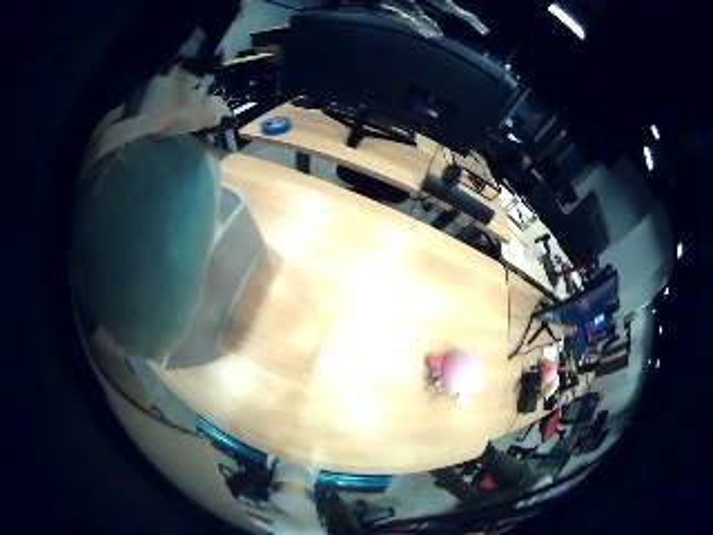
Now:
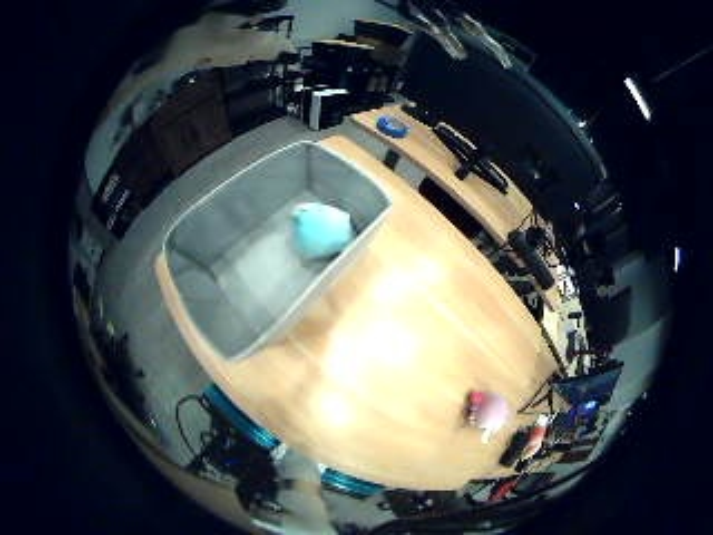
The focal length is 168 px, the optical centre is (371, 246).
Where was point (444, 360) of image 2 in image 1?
[380, 331]
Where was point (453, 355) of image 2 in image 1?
[390, 323]
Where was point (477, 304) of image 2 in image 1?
[405, 261]
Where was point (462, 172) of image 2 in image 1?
[353, 140]
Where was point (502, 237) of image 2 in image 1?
[413, 186]
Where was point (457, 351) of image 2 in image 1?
[394, 317]
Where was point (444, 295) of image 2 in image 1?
[359, 265]
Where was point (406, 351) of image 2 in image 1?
[331, 334]
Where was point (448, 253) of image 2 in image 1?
[356, 222]
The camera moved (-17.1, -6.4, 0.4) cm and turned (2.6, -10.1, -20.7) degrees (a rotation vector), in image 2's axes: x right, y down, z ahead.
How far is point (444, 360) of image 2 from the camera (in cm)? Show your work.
Match in image 1: (380, 331)
Lens distortion: too large to triangulate
Depth by eye ≈ 34.7 cm
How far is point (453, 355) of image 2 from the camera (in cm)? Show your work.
Match in image 1: (390, 323)
Lens distortion: too large to triangulate
Depth by eye ≈ 35.6 cm
